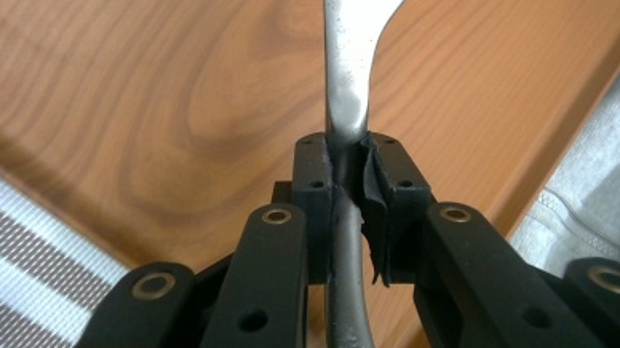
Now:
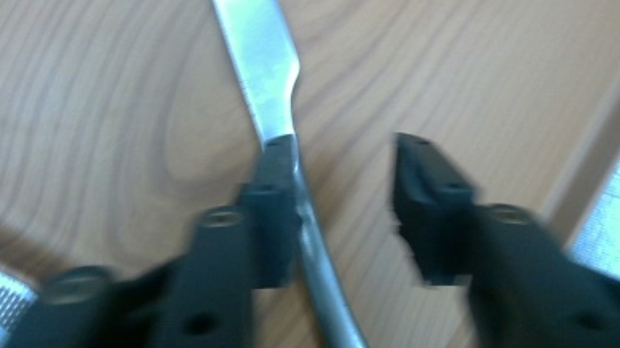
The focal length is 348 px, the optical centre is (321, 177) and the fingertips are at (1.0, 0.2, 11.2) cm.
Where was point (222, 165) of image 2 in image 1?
[238, 130]
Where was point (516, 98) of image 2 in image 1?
[478, 123]
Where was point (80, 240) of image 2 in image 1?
[91, 174]
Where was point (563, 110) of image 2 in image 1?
[509, 139]
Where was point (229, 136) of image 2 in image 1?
[248, 106]
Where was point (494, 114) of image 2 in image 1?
[460, 132]
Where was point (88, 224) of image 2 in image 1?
[102, 161]
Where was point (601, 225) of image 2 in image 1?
[522, 241]
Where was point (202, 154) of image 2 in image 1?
[222, 116]
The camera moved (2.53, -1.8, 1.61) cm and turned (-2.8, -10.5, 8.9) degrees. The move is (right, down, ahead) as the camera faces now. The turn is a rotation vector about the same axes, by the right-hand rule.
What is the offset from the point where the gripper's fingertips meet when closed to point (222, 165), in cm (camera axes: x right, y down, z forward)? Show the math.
In image 1: (238, 130)
Lens distortion: small
Corrected for the turn = (238, 130) rotated by (2.8, 10.5, -8.9) degrees = (295, 122)
Shift in x = 295 - 222 = 73 px
Pixels from centre = 295 - 321 = -26 px
Depth = (focal length * move right - pixels from centre * move ahead) / shift = (348 * 2.53 - (-26) * 1.61) / 73 = (880.44 - (-41.86)) / 73 = 922.3 / 73 = 12.6 cm
Right of the camera = (x - centre x) * depth / focal length = (222 - 321) * 12.6 / 348 = -3.6 cm
Down from the camera = (y - centre y) * depth / focal length = (165 - 177) * 12.6 / 348 = -0.4 cm
From the fingertips = (right, down, depth) - fingertips = (-3.6, -0.4, 12.6) - (1.0, 0.2, 11.2) = (-4.6, -0.6, 1.4) cm
Would the fingertips close on that exact spot? no
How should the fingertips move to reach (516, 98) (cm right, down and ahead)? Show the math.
In image 1: (478, 123)
Lens distortion: small
Corrected for the turn = (478, 123) rotated by (2.8, 10.5, -8.9) degrees = (551, 67)
Shift in x = 551 - 516 = 35 px
Pixels from centre = 551 - 321 = 230 px
Depth = (focal length * move right - pixels from centre * move ahead) / shift = (348 * 2.53 - 230 * 1.61) / 35 = (880.44 - 370.3) / 35 = 510.14 / 35 = 14.6 cm
Right of the camera = (x - centre x) * depth / focal length = (516 - 321) * 14.6 / 348 = 8.2 cm
Down from the camera = (y - centre y) * depth / focal length = (98 - 177) * 14.6 / 348 = -3.3 cm
From the fingertips = (right, down, depth) - fingertips = (8.2, -3.3, 14.6) - (1.0, 0.2, 11.2) = (7.2, -3.5, 3.4) cm
Would the fingertips close on that exact spot? no
